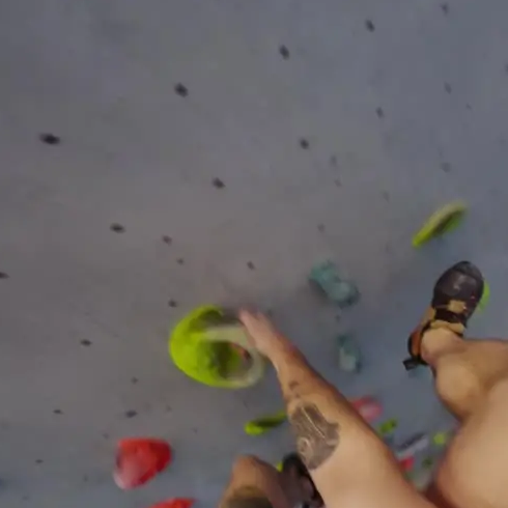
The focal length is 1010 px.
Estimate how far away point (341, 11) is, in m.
1.429
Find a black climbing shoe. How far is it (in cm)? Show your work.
Location: (449, 307)
Edges: (404, 368), (475, 266)
Apparent size = sqrt((475 - 404)^2 + (368 - 266)^2) = 124 px
True size: about 23.2 cm
Distance = focal length * true size / apparent size = 1010 * 23.2 / 124 = 189.0 cm
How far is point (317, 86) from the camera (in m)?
1.498
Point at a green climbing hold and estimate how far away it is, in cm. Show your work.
Location: (215, 349)
Edges: (176, 323), (260, 379)
Apparent size = sqrt((260 - 176)^2 + (379 - 323)^2) = 101 px
True size: about 17.8 cm
Distance = focal length * true size / apparent size = 1010 * 17.8 / 101 = 178.0 cm
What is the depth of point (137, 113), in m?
1.404
